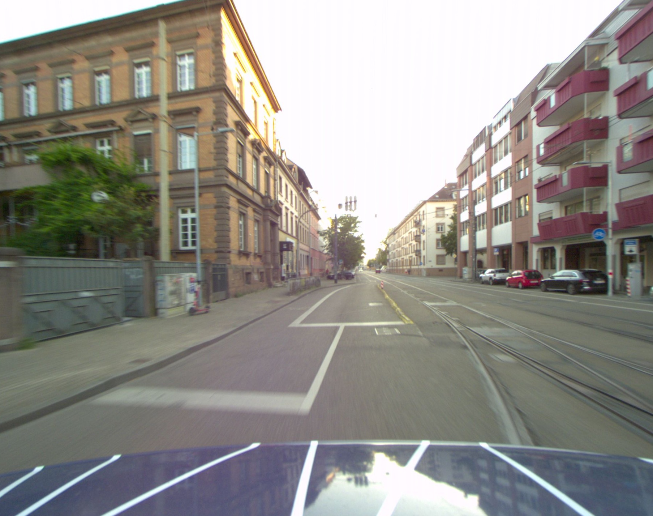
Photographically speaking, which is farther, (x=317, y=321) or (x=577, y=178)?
(x=577, y=178)

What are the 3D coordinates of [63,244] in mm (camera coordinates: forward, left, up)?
(14188, 11721, 548)

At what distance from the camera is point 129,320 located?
10034mm

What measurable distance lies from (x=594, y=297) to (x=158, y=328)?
19.5 m

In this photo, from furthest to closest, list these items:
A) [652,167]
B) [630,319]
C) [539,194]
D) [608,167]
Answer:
[539,194]
[608,167]
[652,167]
[630,319]

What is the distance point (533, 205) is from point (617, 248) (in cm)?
969

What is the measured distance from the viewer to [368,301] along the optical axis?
1752cm

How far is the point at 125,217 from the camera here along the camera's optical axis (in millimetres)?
12544

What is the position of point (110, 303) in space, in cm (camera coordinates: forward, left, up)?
(860, 586, -123)

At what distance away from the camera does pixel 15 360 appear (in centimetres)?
584

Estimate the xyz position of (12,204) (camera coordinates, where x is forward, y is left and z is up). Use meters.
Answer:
(17.22, 16.95, 2.87)

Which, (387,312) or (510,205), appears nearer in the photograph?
(387,312)

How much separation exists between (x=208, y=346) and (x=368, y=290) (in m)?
18.4

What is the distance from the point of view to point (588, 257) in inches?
1094

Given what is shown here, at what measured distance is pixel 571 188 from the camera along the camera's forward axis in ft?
69.0

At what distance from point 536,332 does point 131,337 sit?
10.4m

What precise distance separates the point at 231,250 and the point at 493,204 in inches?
1197

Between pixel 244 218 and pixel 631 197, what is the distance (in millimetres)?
21661

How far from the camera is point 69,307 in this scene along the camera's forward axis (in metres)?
7.34

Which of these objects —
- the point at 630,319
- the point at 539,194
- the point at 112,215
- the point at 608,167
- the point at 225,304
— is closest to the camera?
the point at 630,319

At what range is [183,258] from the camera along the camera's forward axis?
1750 centimetres

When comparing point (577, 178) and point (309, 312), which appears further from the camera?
point (577, 178)

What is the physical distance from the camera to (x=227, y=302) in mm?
16274
